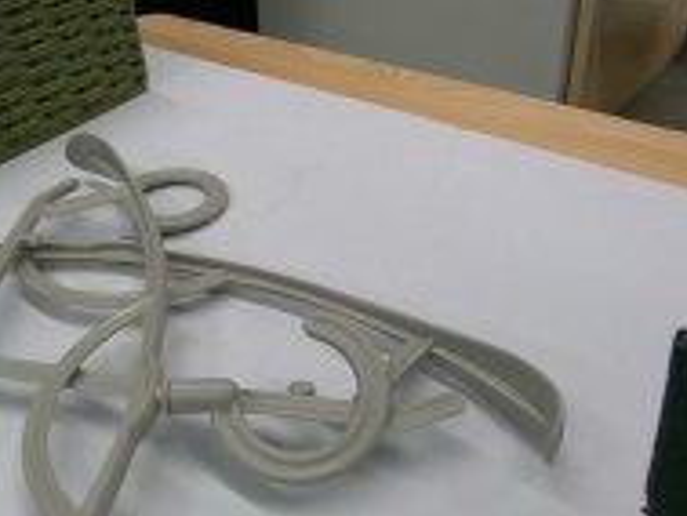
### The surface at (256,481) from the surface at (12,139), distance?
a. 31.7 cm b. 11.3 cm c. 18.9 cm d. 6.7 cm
a. 31.7 cm

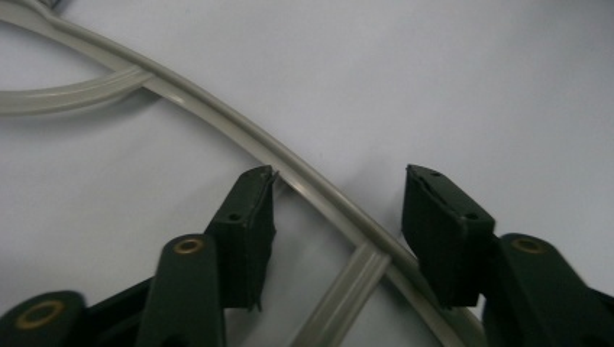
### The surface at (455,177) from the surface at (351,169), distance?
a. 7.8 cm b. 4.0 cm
b. 4.0 cm

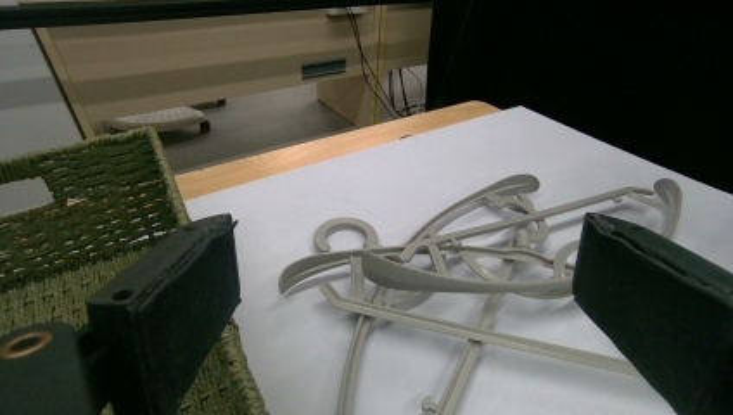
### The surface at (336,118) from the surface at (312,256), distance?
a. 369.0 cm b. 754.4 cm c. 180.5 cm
c. 180.5 cm

